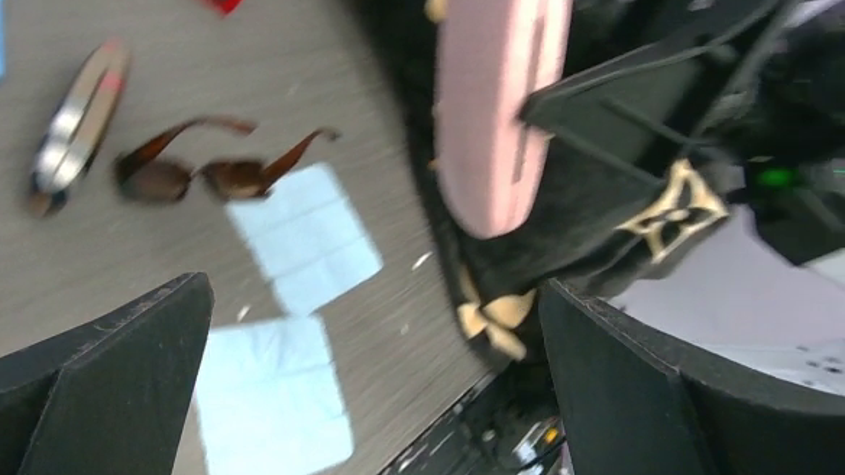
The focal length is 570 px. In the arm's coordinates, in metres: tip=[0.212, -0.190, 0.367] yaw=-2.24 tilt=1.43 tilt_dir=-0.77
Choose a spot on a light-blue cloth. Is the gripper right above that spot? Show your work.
Light-blue cloth: pixel (274, 422)
Spot straight below the gripper: (90, 444)
Offset right in the picture ≈ 0.141 m
Offset up in the picture ≈ 0.031 m
Picture right, in the arm's axes = (cos(yaw), sin(yaw)) = (cos(-2.24), sin(-2.24)) = (-0.620, -0.784)
Picture up, in the arm's axes = (-sin(yaw), cos(yaw)) = (0.784, -0.620)
Move = offset right × picture right + offset up × picture up = 0.141 × (-0.620, -0.784) + 0.031 × (0.784, -0.620) = (-0.063, -0.130) m
New position = tip + move = (0.212, -0.190) + (-0.063, -0.130) = (0.149, -0.320) m
Length of the move = √((-0.063)² + (-0.130)²) = 0.144 m
Lined up (within 0.02 m)? 0.144 ≥ 0.02, so no
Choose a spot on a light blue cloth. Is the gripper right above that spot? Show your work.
Light blue cloth: pixel (306, 236)
Spot straight below the gripper: (90, 444)
Offset right in the picture ≈ 0.155 m
Offset up in the picture ≈ 0.215 m
Picture right, in the arm's axes = (cos(yaw), sin(yaw)) = (cos(-2.24), sin(-2.24)) = (-0.620, -0.784)
Picture up, in the arm's axes = (-sin(yaw), cos(yaw)) = (0.784, -0.620)
Move = offset right × picture right + offset up × picture up = 0.155 × (-0.620, -0.784) + 0.215 × (0.784, -0.620) = (0.072, -0.255) m
New position = tip + move = (0.212, -0.190) + (0.072, -0.255) = (0.284, -0.445) m
Length of the move = √(0.072² + (-0.255)²) = 0.265 m
Lined up (within 0.02 m)? 0.265 ≥ 0.02, so no
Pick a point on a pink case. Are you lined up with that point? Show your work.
Pink case: pixel (502, 38)
Spot straight below the gripper: (90, 444)
Offset right in the picture ≈ 0.050 m
Offset up in the picture ≈ 0.112 m
Picture right, in the arm's axes = (cos(yaw), sin(yaw)) = (cos(-2.24), sin(-2.24)) = (-0.620, -0.784)
Picture up, in the arm's axes = (-sin(yaw), cos(yaw)) = (0.784, -0.620)
Move = offset right × picture right + offset up × picture up = 0.050 × (-0.620, -0.784) + 0.112 × (0.784, -0.620) = (0.057, -0.109) m
New position = tip + move = (0.212, -0.190) + (0.057, -0.109) = (0.269, -0.299) m
Length of the move = √(0.057² + (-0.109)²) = 0.123 m
Lined up (within 0.02 m)? 0.123 ≥ 0.02, so no
